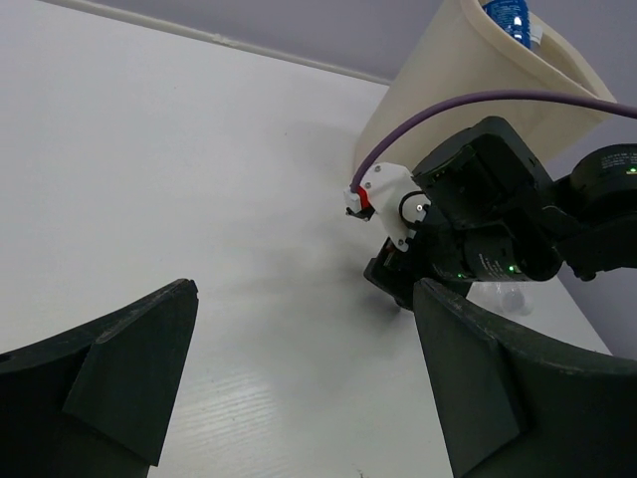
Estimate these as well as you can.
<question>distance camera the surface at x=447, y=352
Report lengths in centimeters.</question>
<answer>11.4</answer>
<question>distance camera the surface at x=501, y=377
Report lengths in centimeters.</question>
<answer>8.0</answer>
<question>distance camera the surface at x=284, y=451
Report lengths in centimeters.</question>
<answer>31.1</answer>
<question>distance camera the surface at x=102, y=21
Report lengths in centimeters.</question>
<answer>51.2</answer>
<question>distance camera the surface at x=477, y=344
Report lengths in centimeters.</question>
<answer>9.2</answer>
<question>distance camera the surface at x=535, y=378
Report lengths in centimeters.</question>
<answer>6.7</answer>
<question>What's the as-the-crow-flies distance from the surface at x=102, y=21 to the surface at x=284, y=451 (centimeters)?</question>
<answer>56.8</answer>
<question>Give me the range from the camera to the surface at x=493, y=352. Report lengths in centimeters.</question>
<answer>8.4</answer>
